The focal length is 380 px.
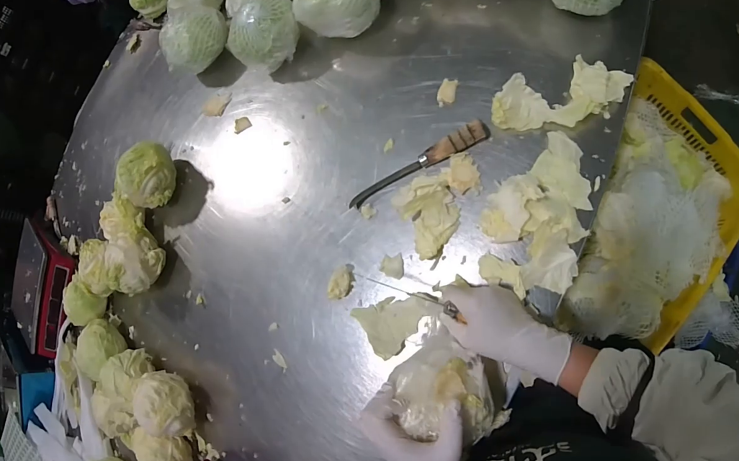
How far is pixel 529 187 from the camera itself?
412 mm

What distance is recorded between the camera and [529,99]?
45.6 centimetres

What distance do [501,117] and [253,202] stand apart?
0.378 m

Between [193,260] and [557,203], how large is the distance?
55.7cm

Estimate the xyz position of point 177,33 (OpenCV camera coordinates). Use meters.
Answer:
(-0.355, -0.348, 0.555)

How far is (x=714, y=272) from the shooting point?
0.516 meters

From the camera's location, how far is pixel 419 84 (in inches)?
20.34

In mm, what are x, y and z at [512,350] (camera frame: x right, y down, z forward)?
(144, 124, 357)

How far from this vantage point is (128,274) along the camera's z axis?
530 mm

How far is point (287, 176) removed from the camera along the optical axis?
56.0 cm

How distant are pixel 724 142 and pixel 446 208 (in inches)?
26.53

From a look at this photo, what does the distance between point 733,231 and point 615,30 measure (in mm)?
487

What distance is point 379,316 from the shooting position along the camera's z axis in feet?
1.570

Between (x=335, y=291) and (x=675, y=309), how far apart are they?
1.991 feet

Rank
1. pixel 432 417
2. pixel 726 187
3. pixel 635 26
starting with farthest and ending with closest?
pixel 726 187
pixel 635 26
pixel 432 417

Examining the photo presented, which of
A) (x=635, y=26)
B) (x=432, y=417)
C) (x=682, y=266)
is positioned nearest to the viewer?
(x=432, y=417)

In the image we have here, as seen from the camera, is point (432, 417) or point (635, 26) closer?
point (432, 417)

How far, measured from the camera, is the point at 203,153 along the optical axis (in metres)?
0.627

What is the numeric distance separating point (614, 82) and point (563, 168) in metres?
0.165

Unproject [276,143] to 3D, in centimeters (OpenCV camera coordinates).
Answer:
(-14.8, -13.6, 58.0)

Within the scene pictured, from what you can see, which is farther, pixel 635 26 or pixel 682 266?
pixel 682 266

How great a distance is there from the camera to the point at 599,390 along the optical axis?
0.268m

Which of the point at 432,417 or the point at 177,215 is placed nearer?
the point at 432,417
